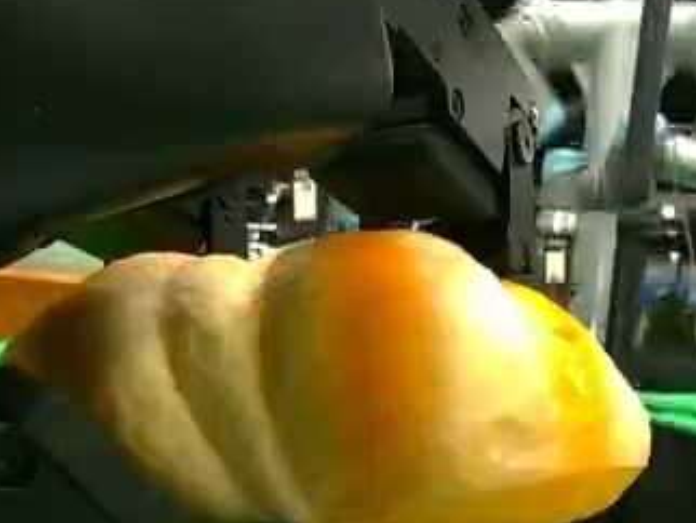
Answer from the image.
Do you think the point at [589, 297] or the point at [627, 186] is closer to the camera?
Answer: the point at [627, 186]
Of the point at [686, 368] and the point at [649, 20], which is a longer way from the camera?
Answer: the point at [686, 368]
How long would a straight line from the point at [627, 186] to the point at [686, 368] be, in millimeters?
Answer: 414 millimetres
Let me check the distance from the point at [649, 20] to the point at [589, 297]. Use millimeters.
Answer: 755 millimetres
